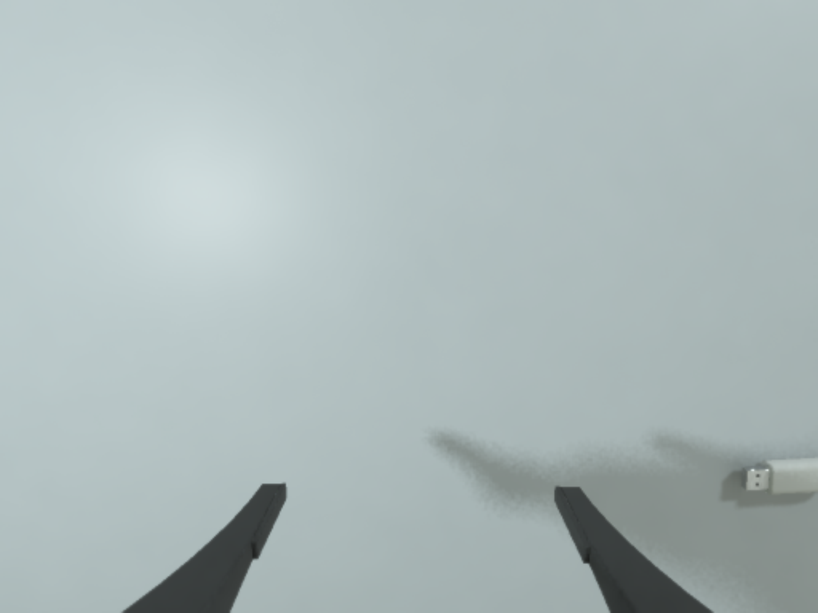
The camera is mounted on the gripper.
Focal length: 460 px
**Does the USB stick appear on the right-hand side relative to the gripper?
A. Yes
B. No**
A. Yes

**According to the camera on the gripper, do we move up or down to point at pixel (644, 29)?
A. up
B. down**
A. up

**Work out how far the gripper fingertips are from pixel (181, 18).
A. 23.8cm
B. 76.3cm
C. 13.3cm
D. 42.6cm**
A. 23.8cm

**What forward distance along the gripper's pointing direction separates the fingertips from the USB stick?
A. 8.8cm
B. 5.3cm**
A. 8.8cm

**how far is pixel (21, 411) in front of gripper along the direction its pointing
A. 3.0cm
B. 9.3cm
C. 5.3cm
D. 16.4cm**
B. 9.3cm

